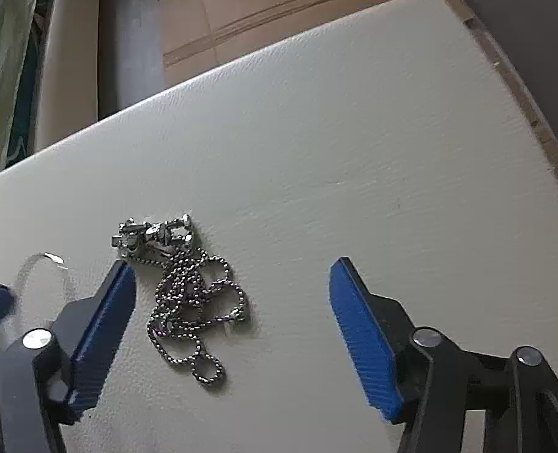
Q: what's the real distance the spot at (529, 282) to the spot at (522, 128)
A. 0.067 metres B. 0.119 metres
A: A.
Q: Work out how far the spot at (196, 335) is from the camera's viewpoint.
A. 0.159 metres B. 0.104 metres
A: A.
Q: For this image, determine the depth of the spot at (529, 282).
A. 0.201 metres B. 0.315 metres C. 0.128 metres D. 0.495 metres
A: C.
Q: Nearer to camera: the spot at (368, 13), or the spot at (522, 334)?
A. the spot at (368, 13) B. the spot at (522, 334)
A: B.
